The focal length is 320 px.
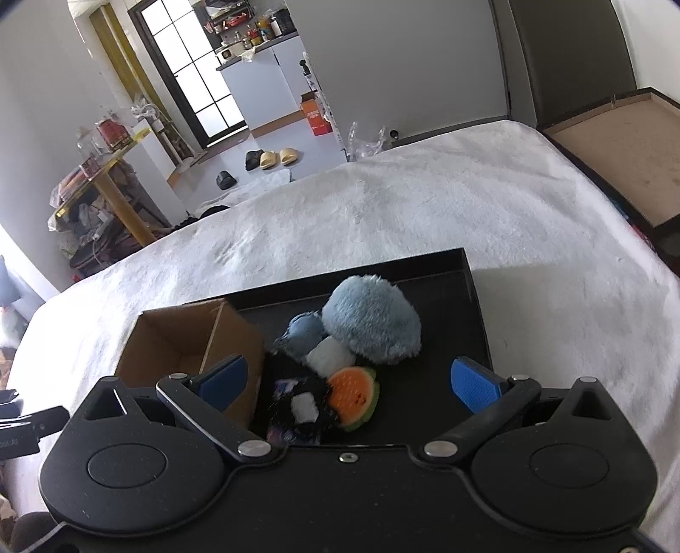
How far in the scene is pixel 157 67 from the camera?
6.528 feet

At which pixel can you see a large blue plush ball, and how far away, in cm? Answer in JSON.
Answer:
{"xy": [372, 326], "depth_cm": 24.5}

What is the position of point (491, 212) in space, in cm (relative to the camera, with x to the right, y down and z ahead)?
(18.1, -8.8, 36.7)

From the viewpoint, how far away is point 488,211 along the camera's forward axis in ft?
1.217

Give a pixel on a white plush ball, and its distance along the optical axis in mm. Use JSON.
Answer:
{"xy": [330, 355], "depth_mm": 279}

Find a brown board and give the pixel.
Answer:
(616, 158)

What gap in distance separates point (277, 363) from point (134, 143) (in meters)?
0.964

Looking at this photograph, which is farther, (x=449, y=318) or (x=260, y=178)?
(x=260, y=178)

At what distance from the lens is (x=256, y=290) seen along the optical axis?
373 mm

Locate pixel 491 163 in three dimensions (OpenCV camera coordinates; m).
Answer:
(0.219, -0.183, 0.428)

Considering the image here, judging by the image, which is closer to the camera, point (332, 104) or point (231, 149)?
point (332, 104)

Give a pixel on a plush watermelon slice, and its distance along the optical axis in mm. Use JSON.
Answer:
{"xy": [355, 394], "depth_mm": 242}

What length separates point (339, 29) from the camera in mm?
977

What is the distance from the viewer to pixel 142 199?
1.344m

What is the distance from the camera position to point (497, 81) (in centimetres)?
115.2

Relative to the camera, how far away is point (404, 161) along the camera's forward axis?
1.680 feet

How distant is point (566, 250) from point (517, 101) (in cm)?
131.3

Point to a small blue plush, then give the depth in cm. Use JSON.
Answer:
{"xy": [304, 332], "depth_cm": 31.9}

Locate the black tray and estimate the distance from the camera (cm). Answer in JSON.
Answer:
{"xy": [476, 306], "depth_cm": 26.7}

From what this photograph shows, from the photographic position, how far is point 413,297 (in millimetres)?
318

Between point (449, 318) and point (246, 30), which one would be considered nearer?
point (449, 318)

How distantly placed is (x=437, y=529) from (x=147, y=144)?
2.858 m

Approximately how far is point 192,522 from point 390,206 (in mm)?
448
